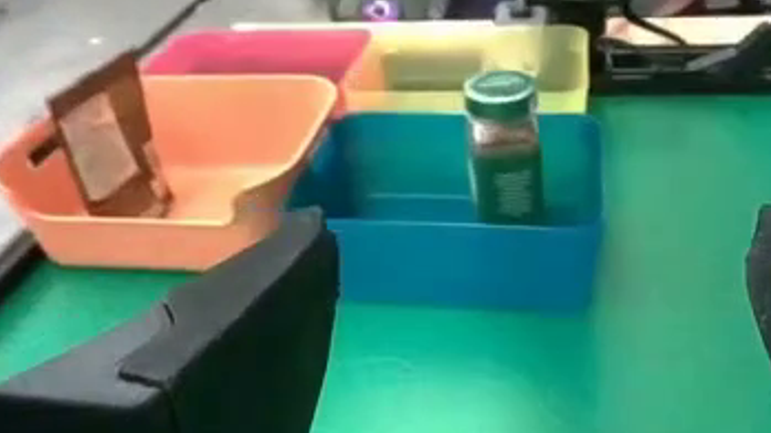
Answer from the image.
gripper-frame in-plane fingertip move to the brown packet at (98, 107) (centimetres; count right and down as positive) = (-25.9, 9.5)
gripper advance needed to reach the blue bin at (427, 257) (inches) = 10.6
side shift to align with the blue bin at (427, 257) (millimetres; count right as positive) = -39
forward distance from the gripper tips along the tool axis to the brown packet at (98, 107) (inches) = 13.6
